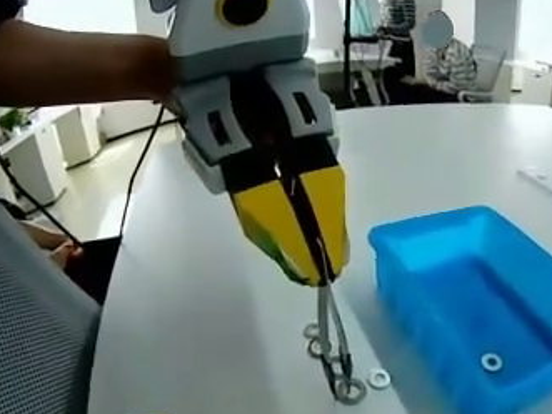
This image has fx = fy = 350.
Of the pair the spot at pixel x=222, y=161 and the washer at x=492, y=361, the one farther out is the washer at x=492, y=361.
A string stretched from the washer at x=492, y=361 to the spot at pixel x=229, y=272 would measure 24 cm.
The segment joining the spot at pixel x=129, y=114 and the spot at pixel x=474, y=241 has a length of 452 cm.
